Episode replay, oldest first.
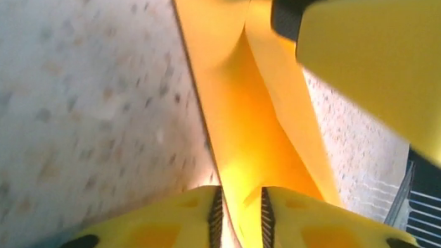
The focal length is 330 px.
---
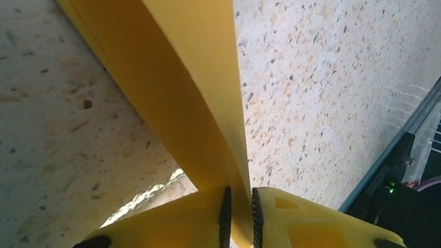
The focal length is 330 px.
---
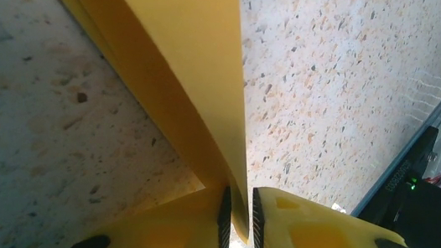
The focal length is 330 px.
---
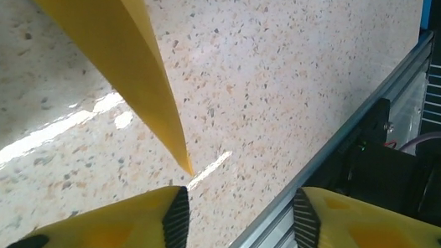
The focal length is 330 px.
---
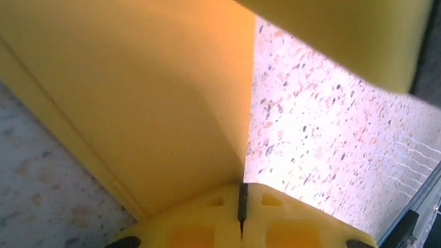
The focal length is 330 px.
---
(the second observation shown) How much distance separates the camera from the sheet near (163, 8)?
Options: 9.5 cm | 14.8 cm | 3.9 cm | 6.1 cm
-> 6.1 cm
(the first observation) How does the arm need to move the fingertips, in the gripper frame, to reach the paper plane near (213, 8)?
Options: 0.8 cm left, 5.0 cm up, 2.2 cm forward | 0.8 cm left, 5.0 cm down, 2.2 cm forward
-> 0.8 cm left, 5.0 cm up, 2.2 cm forward
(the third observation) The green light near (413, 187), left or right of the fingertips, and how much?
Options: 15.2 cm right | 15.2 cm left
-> 15.2 cm right
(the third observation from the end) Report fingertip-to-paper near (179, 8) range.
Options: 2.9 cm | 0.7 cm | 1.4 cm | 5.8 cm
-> 5.8 cm
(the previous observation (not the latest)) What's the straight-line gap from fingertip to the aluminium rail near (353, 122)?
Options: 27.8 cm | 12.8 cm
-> 27.8 cm
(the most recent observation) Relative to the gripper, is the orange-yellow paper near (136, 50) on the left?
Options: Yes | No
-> Yes
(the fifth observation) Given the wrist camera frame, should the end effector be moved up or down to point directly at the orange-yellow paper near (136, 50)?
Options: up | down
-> up
